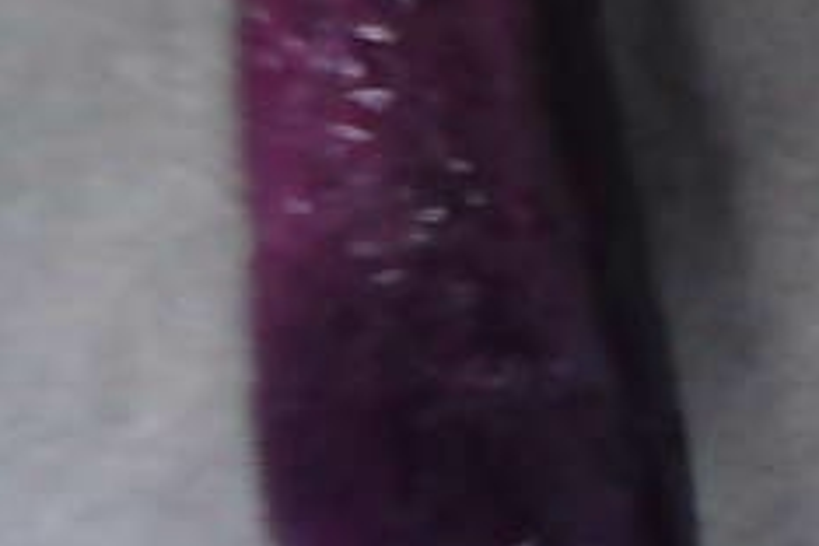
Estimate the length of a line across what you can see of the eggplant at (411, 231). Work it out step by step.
True span ≈ 3.9 cm
Endpoints: (249, 255), (627, 201)
Span in the image = √((627 - 249)² + (255 - 201)²) = 382 px
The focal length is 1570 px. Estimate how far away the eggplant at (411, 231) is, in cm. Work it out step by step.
Depth = focal length × true span / span in the image = 1570 × 3.9 / 382 = 16.0 cm
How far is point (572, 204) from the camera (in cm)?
15.5
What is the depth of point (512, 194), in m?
0.153
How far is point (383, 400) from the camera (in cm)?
15.5
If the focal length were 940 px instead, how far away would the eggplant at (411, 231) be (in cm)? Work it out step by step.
Depth = focal length × true span / span in the image = 940 × 3.9 / 382 = 9.6 cm
